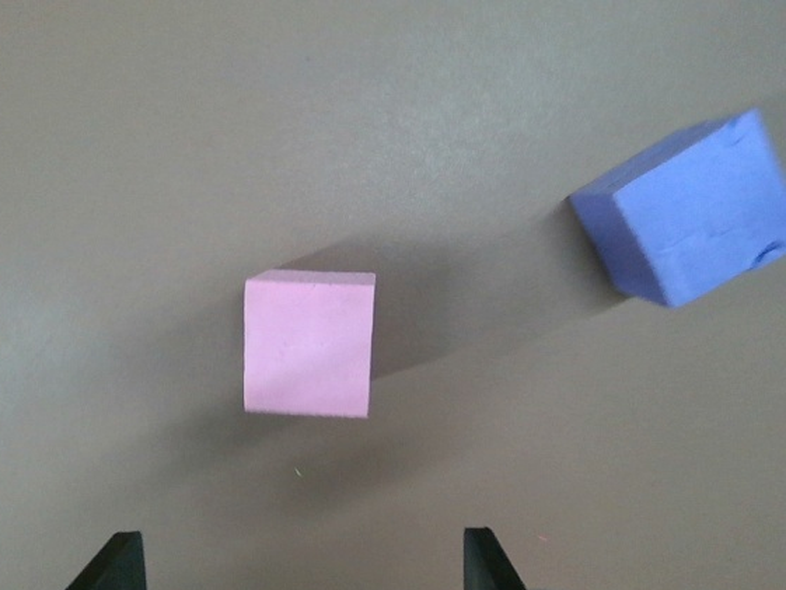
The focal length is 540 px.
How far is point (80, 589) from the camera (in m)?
0.12
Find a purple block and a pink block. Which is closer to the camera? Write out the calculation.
Purple block: pixel (688, 216), depth ≈ 22.4 cm
Pink block: pixel (307, 318), depth ≈ 24.7 cm
Compare the depths: 22.4 < 24.7
Closer to the camera: purple block
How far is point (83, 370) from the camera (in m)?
0.32
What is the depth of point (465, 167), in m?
0.28
